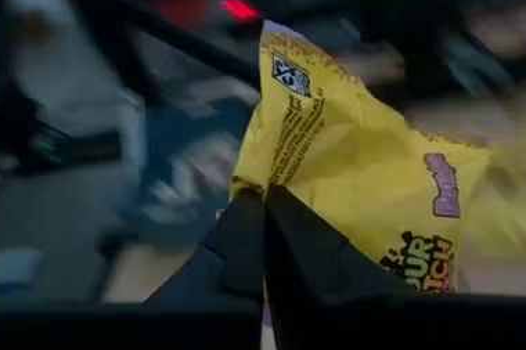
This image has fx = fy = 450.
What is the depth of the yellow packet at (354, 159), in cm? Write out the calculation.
True span ≈ 6.1 cm
Opposite edges: (255, 109), (464, 215)
Span in the image = √((464 - 255)² + (215 - 109)²) = 234 px
Distance = focal length · true span / span in the image = 450 · 6.1 / 234 = 11.7 cm
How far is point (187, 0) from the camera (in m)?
2.621
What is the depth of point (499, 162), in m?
0.415
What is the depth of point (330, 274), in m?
0.064
